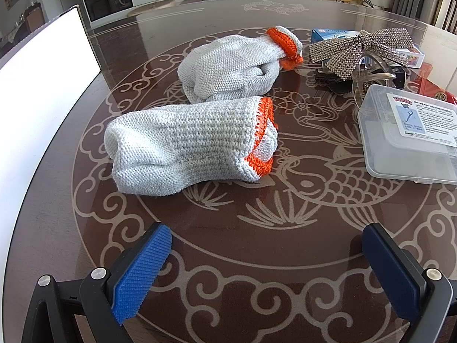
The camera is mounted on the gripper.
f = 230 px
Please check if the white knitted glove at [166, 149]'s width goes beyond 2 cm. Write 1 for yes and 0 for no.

1

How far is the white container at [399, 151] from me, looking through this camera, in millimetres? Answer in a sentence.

Along the camera's viewing axis, the white container at [399, 151] is 125 mm out.

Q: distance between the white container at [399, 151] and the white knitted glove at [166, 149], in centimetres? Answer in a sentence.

Going straight from the white container at [399, 151] to the white knitted glove at [166, 149] covers 13.9 cm.

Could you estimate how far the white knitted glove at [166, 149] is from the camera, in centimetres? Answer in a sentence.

From the lens, the white knitted glove at [166, 149] is about 11.8 cm away.

